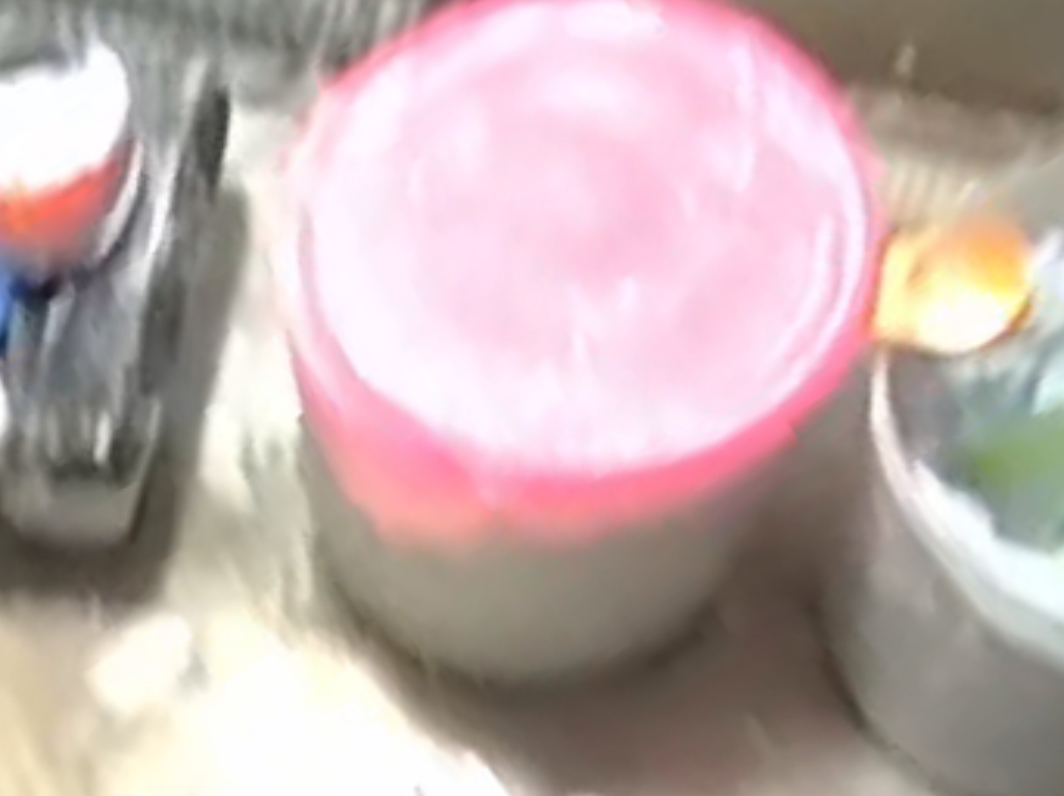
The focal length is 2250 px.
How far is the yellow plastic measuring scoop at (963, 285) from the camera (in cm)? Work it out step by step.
Edges: (877, 285), (1035, 284)
True size ≈ 4.3 cm
Size in the image = √((1035 − 877)² + (285 − 284)²) = 158 px
Distance = focal length × true size ÷ size in the image = 2250 × 4.3 ÷ 158 = 61.2 cm
